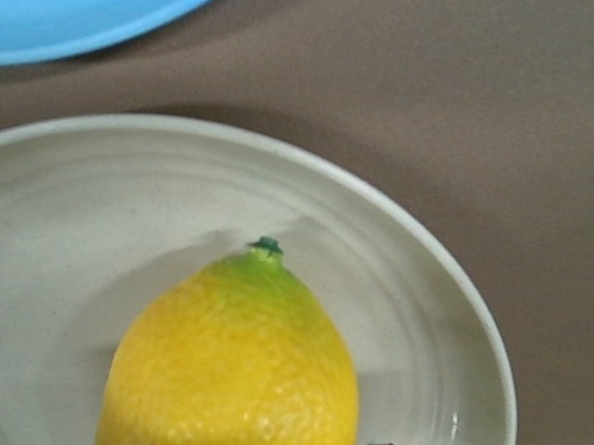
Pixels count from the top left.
distance from camera to the spot at pixel (390, 100): 15.3cm
less depth (the spot at pixel (418, 234) vs the spot at pixel (300, 275)): the spot at pixel (418, 234)
spatial distance the spot at pixel (470, 26) to the spot at pixel (300, 275): 7.4cm
the spot at pixel (161, 106) z-depth: 14.9cm
depth to the spot at pixel (75, 89): 14.6cm
